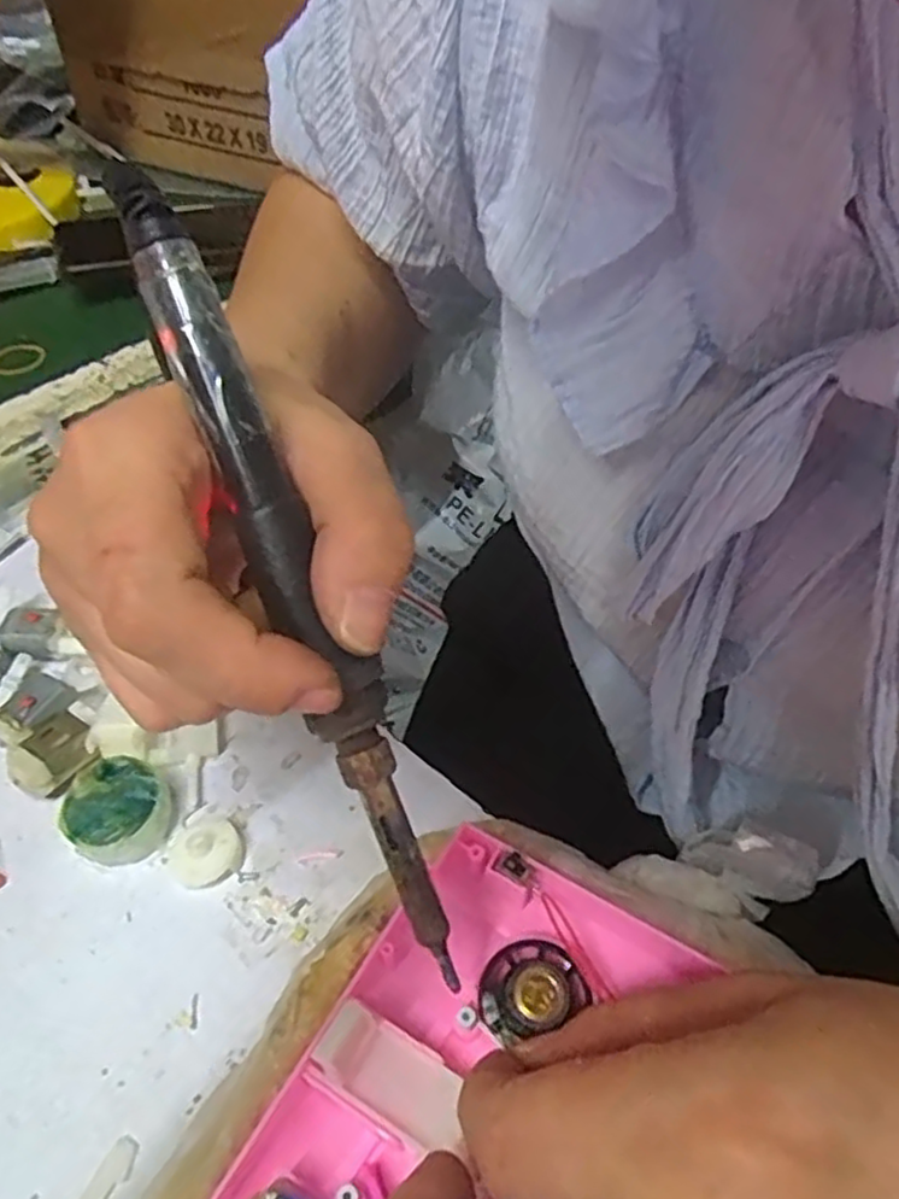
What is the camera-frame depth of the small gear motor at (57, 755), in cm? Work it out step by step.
Edge pixels: (12, 781), (90, 728)
True size across the line of sight ≈ 3.3 cm
Size in pixels = √((90 - 12)² + (781 - 728)²) = 94 px
Focal length ≈ 810 px
Depth = focal length × true size / size in pixels = 810 × 3.3 / 94 = 28.4 cm
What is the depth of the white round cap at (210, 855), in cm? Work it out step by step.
Edge pixels: (166, 850), (245, 850)
True size across the line of sight ≈ 2.6 cm
Size in pixels = 245 - 166 = 79 px
Depth = focal length × true size / size in pixels = 810 × 2.6 / 79 = 26.7 cm
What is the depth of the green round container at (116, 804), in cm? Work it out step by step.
Edge pixels: (57, 813), (175, 813)
True size across the line of sight ≈ 3.9 cm
Size in pixels = 175 - 57 = 118 px
Depth = focal length × true size / size in pixels = 810 × 3.9 / 118 = 26.8 cm
